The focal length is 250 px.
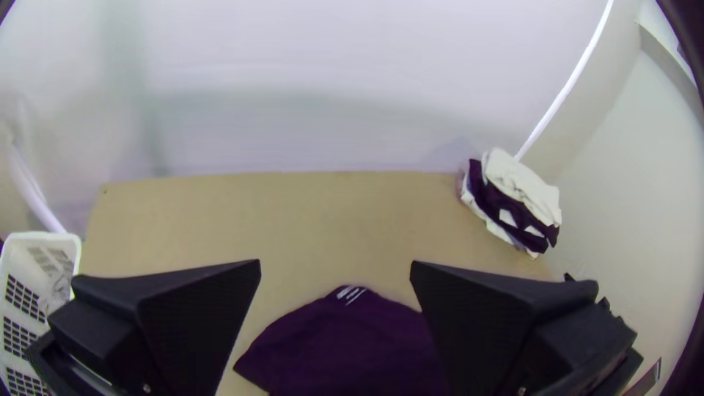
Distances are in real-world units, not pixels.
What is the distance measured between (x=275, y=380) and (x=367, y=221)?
355mm

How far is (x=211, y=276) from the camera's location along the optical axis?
6.8 cm

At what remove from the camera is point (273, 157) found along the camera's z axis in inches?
24.68

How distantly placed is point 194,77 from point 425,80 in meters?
0.524

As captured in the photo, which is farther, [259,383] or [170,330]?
[259,383]

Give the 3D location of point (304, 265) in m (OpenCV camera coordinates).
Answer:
(-0.052, 0.110, 0.432)

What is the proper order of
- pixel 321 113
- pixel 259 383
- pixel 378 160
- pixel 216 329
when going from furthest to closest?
pixel 378 160, pixel 321 113, pixel 259 383, pixel 216 329

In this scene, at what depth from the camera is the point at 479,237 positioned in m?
0.576

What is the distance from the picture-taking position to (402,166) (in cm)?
78.6

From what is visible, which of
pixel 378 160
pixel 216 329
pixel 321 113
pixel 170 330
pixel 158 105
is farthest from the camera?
pixel 378 160

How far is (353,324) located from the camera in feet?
1.160

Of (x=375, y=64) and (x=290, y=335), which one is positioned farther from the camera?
(x=375, y=64)

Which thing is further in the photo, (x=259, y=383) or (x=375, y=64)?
(x=375, y=64)

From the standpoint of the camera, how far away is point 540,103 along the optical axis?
680 millimetres

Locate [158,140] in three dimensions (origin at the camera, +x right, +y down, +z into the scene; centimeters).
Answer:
(-41.1, -14.6, 47.6)

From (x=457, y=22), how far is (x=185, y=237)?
729 mm

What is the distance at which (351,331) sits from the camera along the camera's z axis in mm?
347

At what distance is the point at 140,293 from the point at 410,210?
57.8cm

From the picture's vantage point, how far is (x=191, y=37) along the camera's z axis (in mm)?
331

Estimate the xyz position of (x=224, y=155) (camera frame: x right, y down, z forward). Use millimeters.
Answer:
(-271, -117, 574)

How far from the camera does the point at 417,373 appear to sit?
1.028 ft

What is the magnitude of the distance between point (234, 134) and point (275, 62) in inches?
7.74

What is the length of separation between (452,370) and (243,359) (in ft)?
1.014
